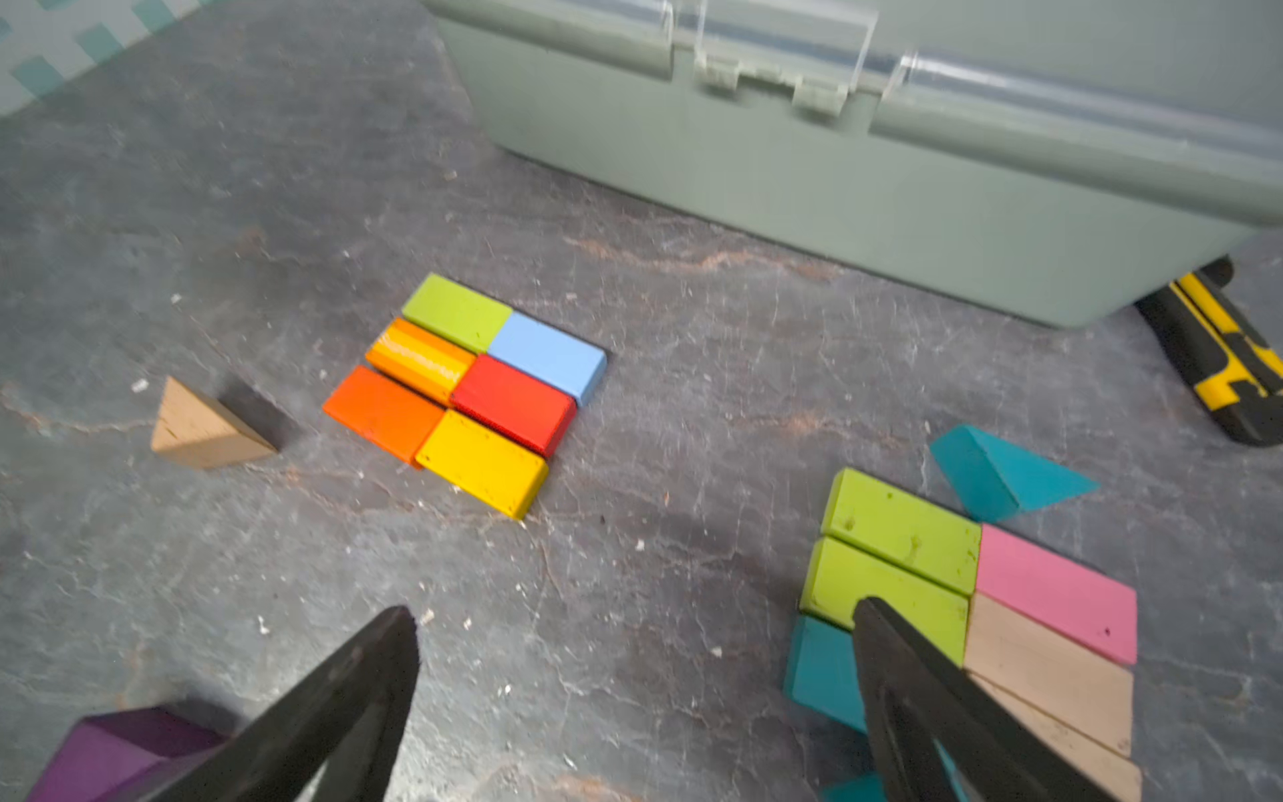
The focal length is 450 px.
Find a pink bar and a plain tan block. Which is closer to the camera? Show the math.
Pink bar: at (1084, 605), depth ≈ 18.5 cm
Plain tan block: at (202, 438), depth ≈ 21.6 cm
Comparison: 18.5 < 21.6
Answer: pink bar
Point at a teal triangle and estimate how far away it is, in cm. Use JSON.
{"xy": [1040, 482], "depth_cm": 19.3}
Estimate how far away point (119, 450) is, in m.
0.244
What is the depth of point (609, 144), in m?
0.278
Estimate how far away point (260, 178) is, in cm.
33.5
